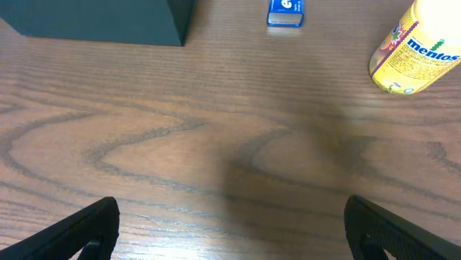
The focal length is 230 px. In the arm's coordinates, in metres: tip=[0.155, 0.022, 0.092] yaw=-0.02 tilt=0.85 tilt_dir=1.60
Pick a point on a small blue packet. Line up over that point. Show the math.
Small blue packet: at (285, 15)
Going straight down, the gripper lands at: (235, 224)
Gap right in the image ≈ 0.055 m
Gap up in the image ≈ 0.208 m
Image right, in the arm's axes = (cos(yaw), sin(yaw)) = (cos(-0.02), sin(-0.02)) = (1.000, -0.020)
Image up, in the arm's axes = (-sin(yaw), cos(yaw)) = (0.020, 1.000)
Move = gap right × image right + gap up × image up = 0.055 × (1.000, -0.020) + 0.208 × (0.020, 1.000) = (0.059, 0.207) m
Target = tip + move = (0.155, 0.022) + (0.059, 0.207) = (0.214, 0.229) m
Length of the move = √(0.059² + 0.207²) = 0.215 m
Lined up already (within 0.02 m)? 0.215 ≥ 0.02, so no
